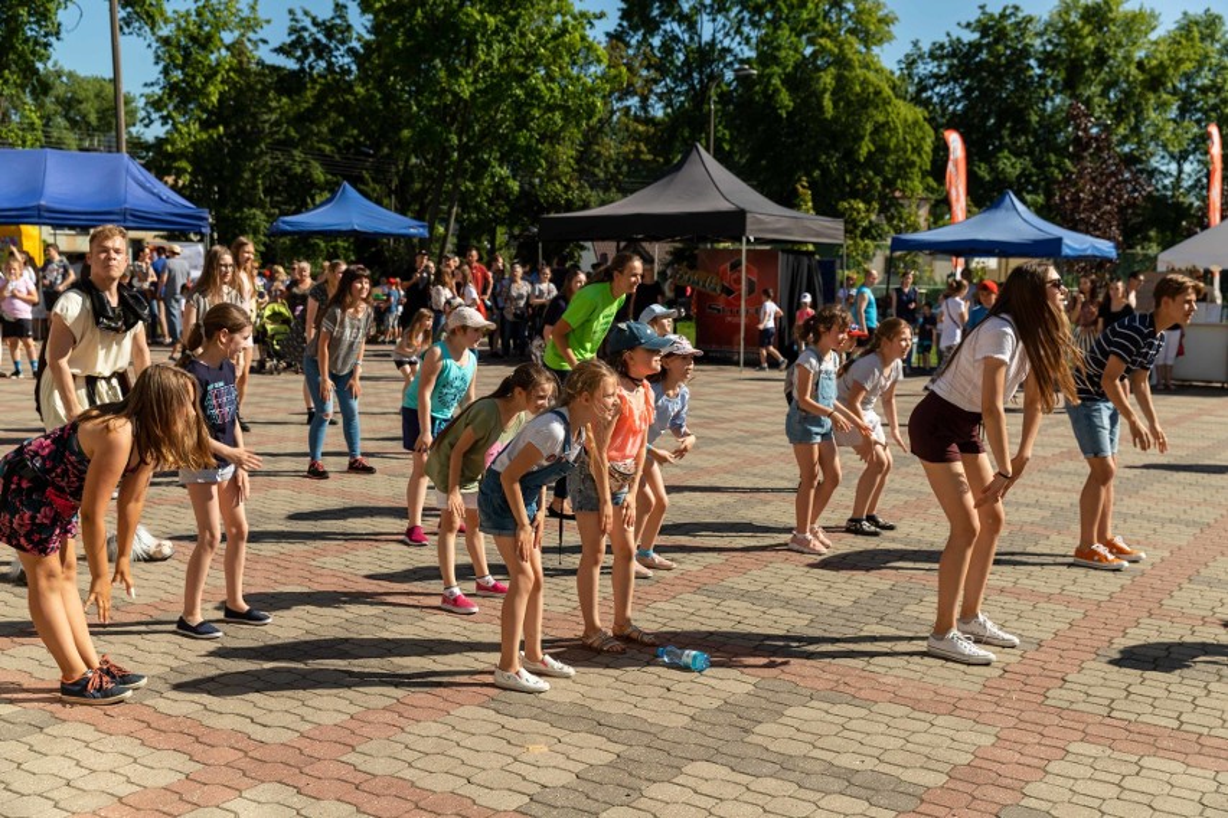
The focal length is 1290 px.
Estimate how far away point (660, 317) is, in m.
7.973
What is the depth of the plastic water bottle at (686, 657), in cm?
563.7
